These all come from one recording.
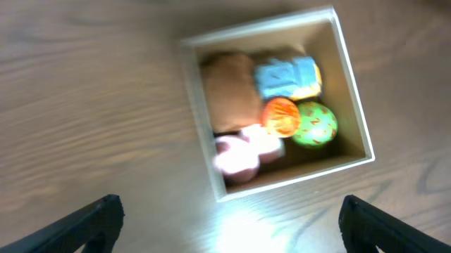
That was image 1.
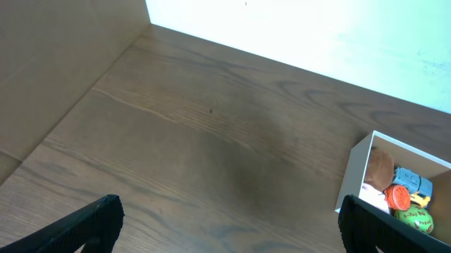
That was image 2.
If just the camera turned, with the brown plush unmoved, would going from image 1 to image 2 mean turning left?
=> yes
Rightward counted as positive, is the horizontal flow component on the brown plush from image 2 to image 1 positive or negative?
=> negative
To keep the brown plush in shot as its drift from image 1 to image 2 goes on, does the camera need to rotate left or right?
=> right
